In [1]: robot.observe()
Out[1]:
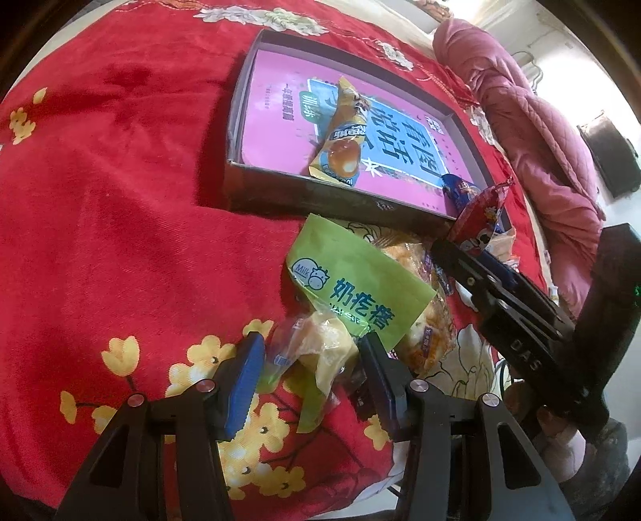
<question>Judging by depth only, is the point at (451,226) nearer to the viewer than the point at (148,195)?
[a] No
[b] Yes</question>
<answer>a</answer>
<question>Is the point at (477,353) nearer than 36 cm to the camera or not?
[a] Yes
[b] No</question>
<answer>a</answer>
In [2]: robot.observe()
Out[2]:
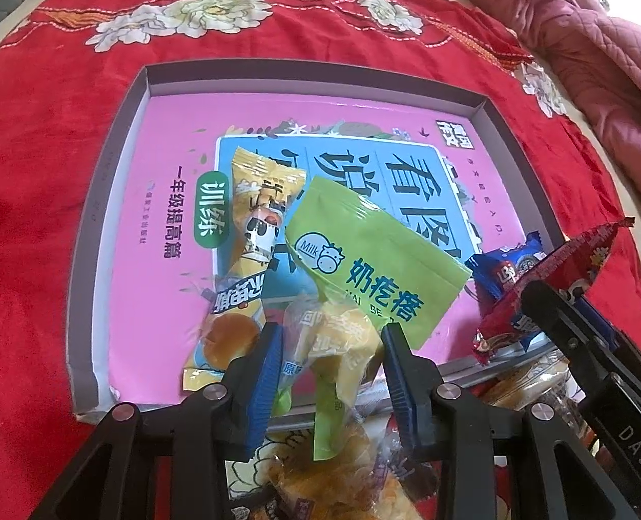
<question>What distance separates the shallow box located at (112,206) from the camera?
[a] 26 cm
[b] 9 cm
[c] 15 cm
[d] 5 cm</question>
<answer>c</answer>
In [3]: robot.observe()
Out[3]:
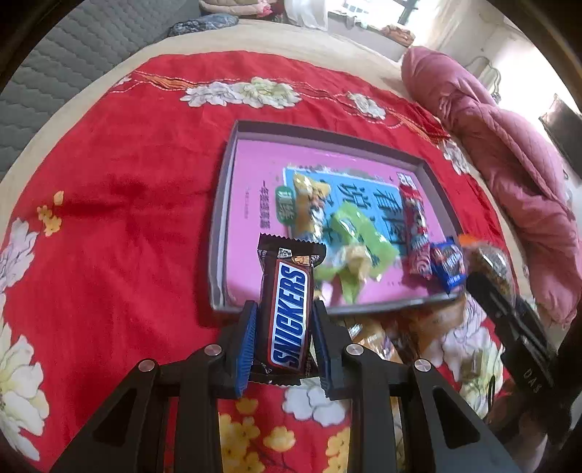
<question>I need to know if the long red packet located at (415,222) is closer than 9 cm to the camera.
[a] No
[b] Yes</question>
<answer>a</answer>
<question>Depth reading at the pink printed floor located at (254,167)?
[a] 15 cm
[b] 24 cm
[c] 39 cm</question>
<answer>b</answer>
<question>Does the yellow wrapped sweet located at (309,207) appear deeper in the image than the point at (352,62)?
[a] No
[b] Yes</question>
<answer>a</answer>
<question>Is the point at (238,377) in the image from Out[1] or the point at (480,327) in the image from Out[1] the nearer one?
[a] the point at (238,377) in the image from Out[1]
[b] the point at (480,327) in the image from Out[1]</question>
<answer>a</answer>
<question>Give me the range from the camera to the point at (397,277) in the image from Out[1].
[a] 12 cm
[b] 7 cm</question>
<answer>a</answer>
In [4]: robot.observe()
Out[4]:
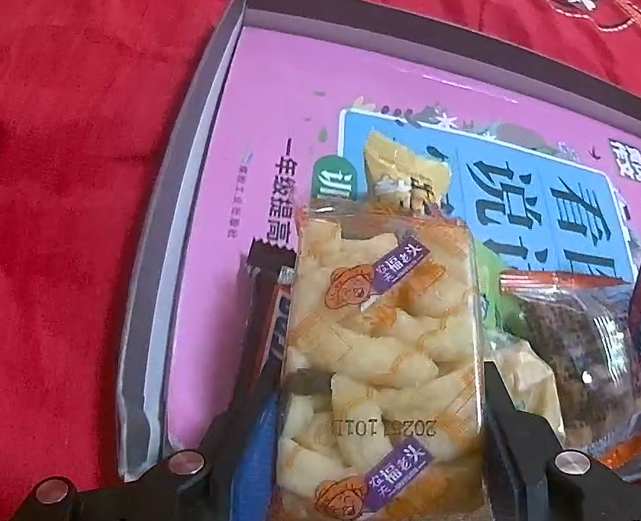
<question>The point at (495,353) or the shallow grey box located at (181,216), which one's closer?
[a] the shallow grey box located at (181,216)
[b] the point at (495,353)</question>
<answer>b</answer>
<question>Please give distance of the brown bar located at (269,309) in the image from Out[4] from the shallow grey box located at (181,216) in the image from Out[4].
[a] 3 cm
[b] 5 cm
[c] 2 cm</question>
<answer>b</answer>
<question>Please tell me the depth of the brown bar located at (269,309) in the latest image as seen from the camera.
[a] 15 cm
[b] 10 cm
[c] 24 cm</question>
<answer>a</answer>
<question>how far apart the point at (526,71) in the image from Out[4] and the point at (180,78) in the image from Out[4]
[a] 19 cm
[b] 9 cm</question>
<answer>a</answer>
